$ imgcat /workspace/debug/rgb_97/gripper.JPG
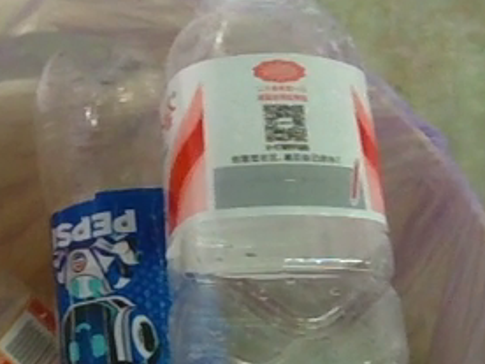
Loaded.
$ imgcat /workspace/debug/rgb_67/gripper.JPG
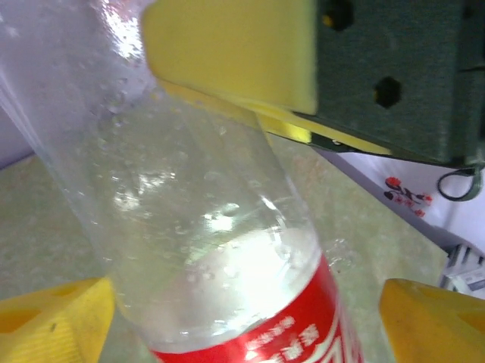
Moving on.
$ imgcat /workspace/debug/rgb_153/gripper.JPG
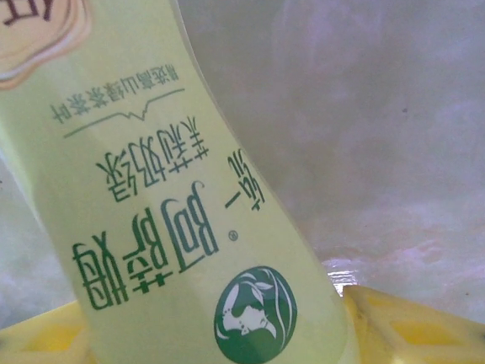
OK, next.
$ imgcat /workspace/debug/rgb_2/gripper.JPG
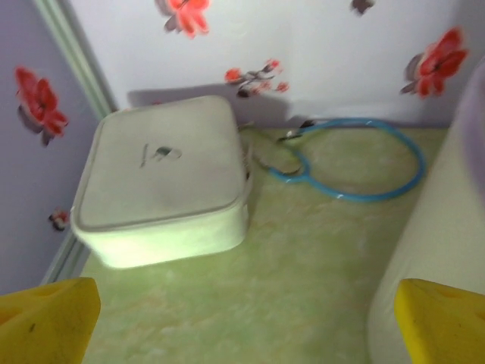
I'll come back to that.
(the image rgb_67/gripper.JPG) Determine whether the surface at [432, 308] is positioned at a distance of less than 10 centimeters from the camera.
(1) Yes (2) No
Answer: 1
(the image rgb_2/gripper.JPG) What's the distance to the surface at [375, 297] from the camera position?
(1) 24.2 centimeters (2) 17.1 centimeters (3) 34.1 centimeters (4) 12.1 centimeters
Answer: 3
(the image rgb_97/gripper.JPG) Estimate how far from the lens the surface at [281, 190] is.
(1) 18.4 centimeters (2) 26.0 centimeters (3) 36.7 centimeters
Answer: 1
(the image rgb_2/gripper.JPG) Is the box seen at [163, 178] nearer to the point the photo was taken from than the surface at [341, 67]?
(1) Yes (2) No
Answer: 1
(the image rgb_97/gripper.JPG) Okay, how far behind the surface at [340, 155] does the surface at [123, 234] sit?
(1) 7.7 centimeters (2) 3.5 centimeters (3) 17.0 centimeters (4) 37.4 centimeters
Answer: 2
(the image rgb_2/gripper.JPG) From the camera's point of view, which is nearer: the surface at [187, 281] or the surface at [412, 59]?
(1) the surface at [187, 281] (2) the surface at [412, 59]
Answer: 1
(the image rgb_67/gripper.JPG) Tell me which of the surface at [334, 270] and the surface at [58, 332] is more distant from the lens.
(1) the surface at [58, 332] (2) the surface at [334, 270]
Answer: 2
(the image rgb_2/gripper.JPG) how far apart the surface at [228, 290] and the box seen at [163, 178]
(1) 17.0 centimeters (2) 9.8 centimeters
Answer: 1
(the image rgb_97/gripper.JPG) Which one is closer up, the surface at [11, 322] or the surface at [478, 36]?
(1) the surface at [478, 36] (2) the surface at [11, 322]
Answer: 2
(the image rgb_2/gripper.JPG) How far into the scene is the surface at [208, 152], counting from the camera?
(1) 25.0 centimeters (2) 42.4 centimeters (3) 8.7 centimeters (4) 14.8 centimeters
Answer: 2
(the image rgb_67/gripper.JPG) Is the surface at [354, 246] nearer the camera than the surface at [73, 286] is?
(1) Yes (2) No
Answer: 2
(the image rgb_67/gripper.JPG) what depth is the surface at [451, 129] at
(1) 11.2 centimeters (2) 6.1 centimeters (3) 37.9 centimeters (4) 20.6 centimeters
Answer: 2
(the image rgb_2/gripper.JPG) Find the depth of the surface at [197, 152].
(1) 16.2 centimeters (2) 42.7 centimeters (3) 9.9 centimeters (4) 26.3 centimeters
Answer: 2
